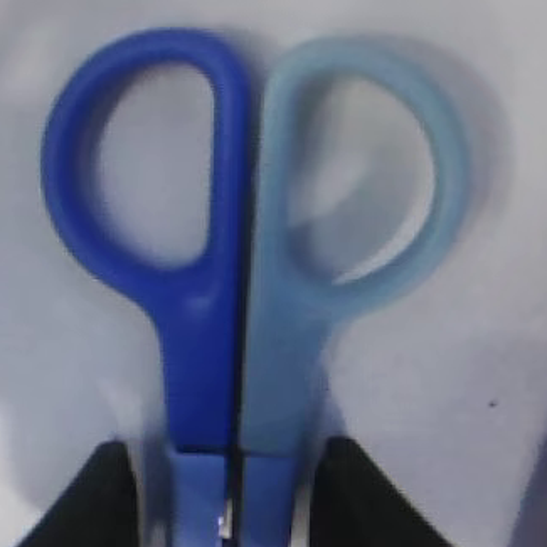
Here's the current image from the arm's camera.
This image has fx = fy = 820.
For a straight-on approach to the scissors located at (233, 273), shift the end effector 0.002 meters right and 0.032 meters up.
